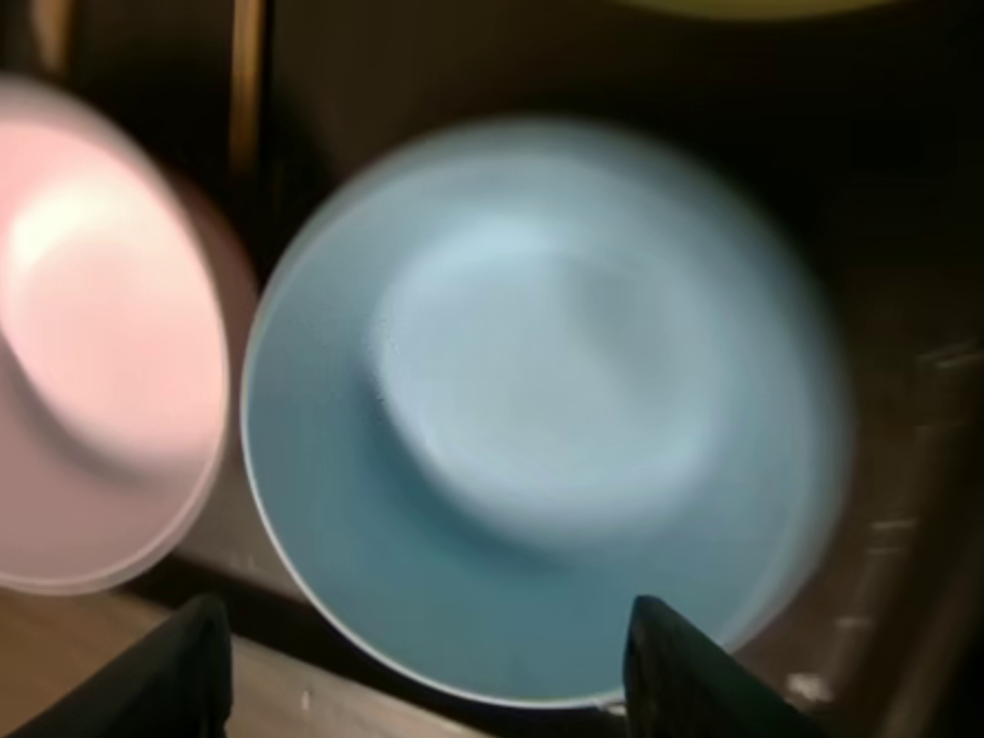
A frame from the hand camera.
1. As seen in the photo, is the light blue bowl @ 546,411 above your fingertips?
Yes.
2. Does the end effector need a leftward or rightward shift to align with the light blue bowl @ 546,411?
I'm going with right.
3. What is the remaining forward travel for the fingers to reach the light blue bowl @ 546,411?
4.2 in in the pointing direction.
